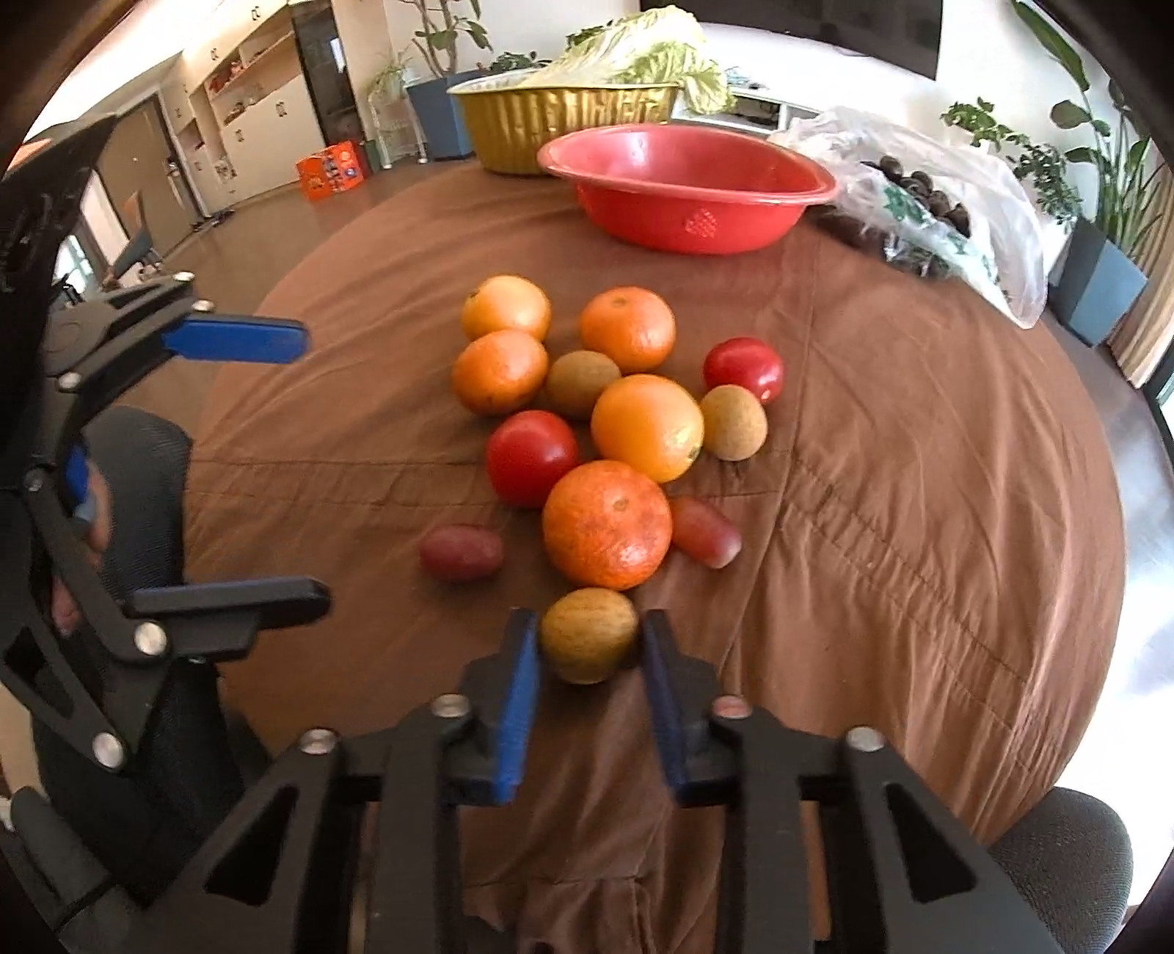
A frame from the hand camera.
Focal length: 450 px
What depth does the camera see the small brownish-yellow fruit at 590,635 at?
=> 0.108 m
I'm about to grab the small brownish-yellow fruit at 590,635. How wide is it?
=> 0.025 m
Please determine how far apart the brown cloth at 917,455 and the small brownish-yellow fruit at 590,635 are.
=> 0.158 m
